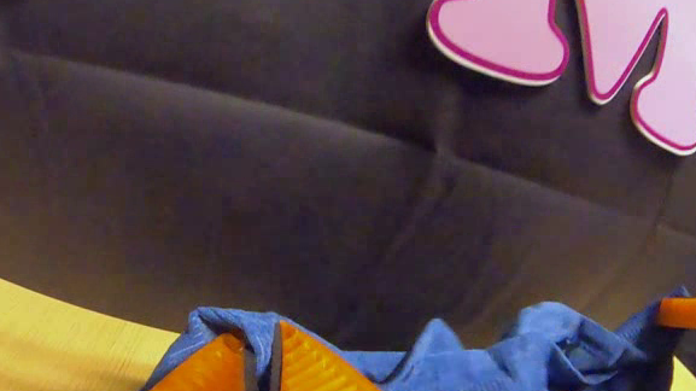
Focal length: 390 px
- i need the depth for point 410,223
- roughly 277 millimeters
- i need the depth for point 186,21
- roughly 173 millimeters
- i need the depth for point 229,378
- roughly 95 millimeters
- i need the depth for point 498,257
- roughly 314 millimeters
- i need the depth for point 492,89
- roughly 232 millimeters
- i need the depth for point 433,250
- roughly 295 millimeters
